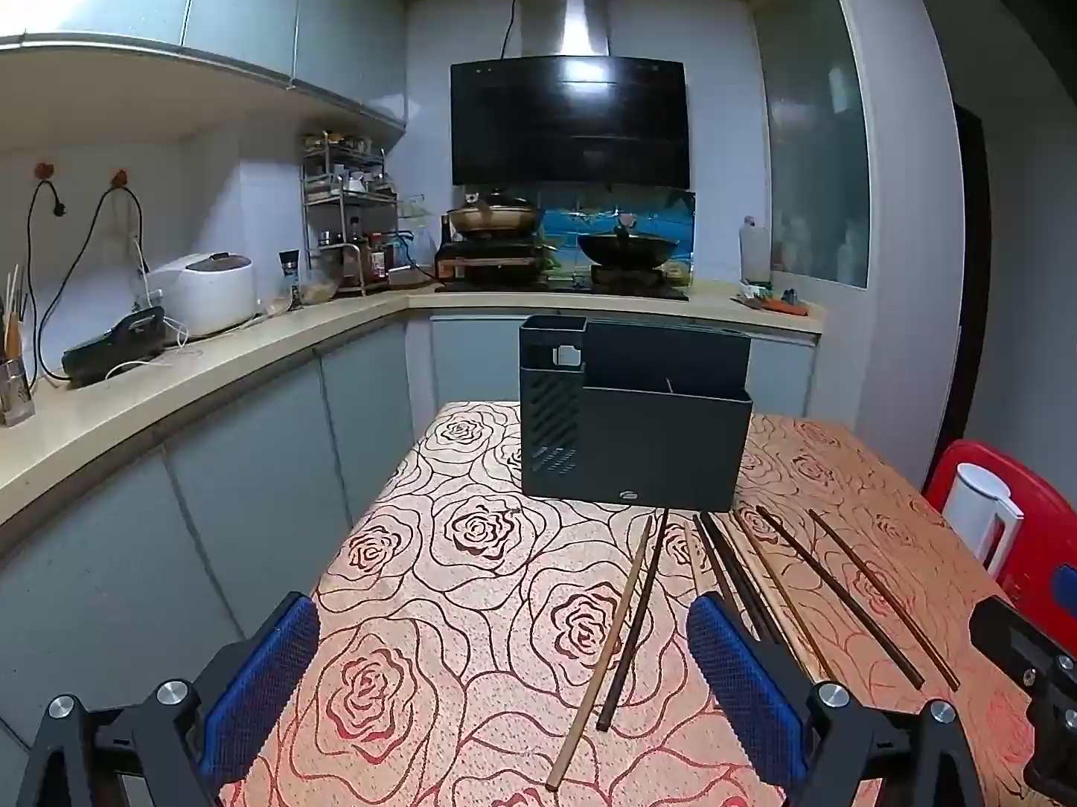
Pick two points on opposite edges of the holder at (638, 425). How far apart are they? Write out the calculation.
True span ≈ 16.9 cm
Edges: (625, 504), (639, 324)
Span in pixels = √((639 − 625)² + (504 − 324)²) = 181 px
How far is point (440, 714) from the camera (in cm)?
23.2
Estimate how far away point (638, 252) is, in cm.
120.0
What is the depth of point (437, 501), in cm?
44.5
